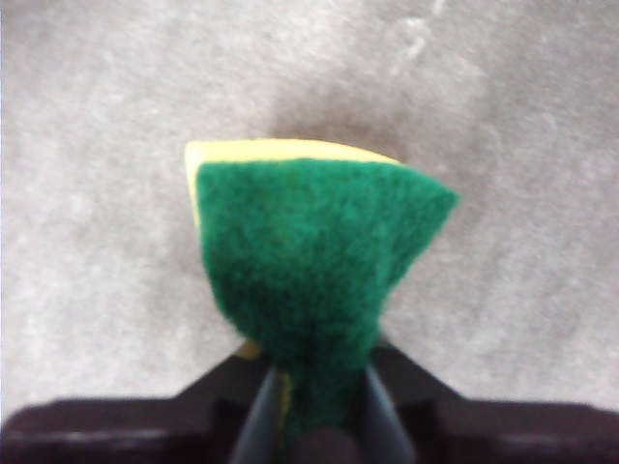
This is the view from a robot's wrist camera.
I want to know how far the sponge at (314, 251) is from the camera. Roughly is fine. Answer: Around 4in.
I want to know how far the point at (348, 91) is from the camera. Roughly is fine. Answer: Around 5in.
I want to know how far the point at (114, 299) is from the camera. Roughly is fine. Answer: Around 5in.
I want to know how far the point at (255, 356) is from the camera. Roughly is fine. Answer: Around 4in.
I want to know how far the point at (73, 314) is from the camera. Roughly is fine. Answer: Around 5in.
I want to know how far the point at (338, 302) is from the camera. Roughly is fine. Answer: Around 4in.
